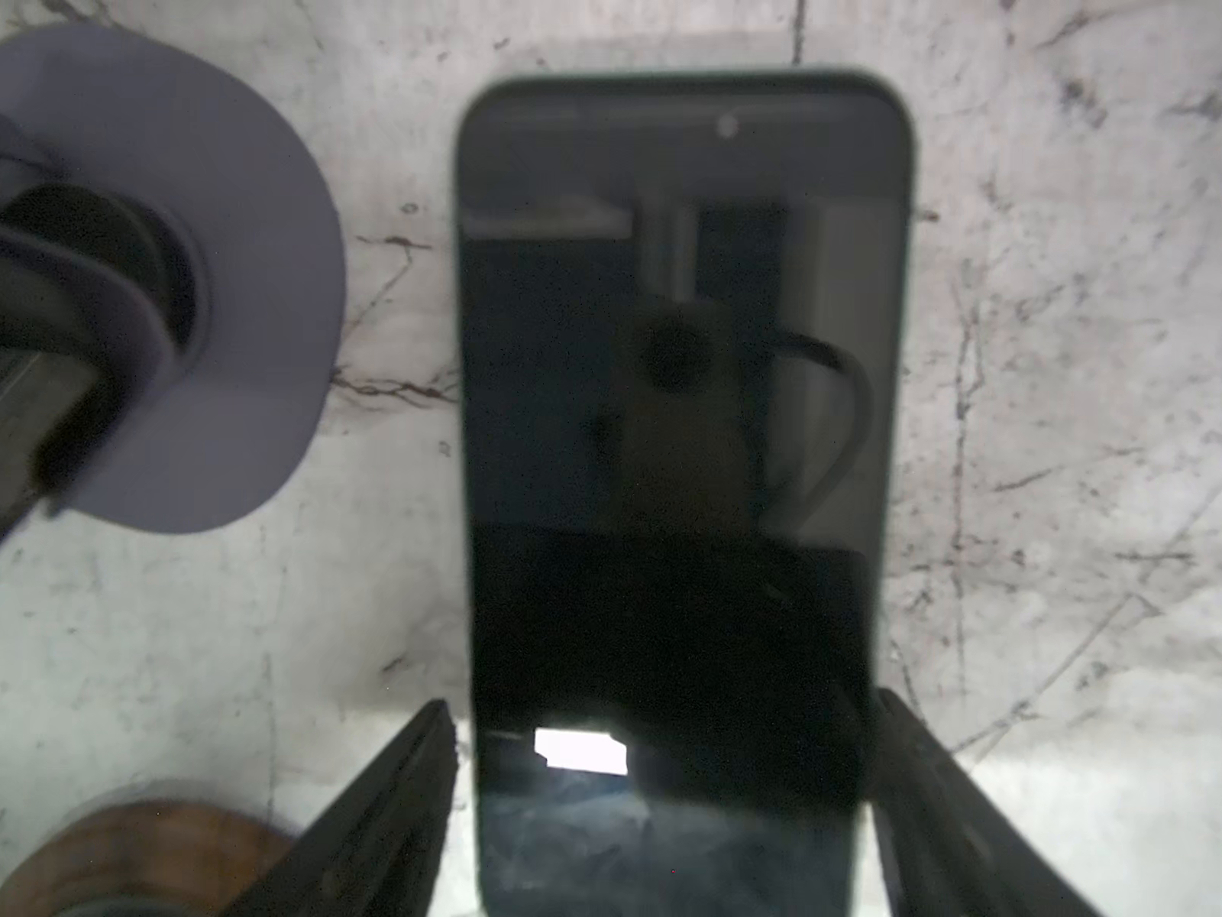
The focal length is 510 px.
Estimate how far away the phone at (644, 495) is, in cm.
8.5
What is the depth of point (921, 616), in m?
0.09
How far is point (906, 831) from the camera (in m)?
0.06
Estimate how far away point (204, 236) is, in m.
0.09
